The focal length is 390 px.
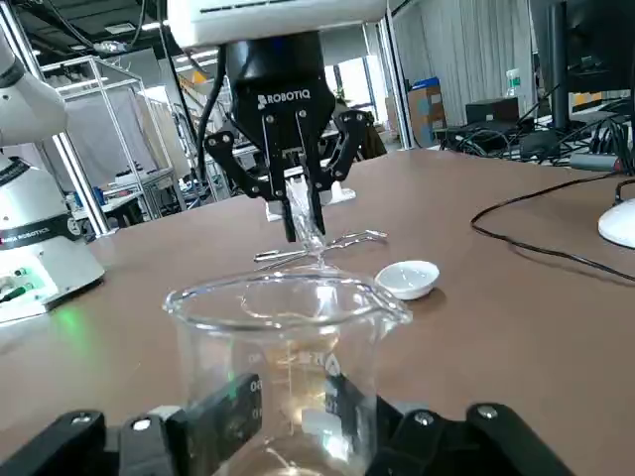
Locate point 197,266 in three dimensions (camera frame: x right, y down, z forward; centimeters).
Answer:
(-22.7, 5.0, 72.1)

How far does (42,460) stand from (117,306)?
0.588 metres

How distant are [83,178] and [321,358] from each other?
143.3cm

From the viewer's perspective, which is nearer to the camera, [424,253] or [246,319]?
[246,319]

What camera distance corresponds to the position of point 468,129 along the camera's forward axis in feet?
3.839

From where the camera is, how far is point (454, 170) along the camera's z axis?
93.1 centimetres

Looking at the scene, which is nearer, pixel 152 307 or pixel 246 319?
pixel 246 319

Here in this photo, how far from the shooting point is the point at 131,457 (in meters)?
0.098

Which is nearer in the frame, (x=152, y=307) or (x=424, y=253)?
(x=424, y=253)

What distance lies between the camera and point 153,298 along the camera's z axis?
0.618m

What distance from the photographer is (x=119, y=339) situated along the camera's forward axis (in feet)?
1.655

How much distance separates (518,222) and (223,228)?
0.669 m

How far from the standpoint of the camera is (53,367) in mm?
473

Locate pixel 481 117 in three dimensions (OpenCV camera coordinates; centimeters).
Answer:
(54.5, -40.9, 127.8)

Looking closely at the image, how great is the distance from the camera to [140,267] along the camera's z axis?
0.812m

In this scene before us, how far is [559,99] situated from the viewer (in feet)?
3.319

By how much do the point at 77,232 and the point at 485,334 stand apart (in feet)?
2.431

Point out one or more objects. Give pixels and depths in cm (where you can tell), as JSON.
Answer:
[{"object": "test tube", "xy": [306, 223], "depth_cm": 34.4}, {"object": "empty clear beaker", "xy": [288, 357]}]
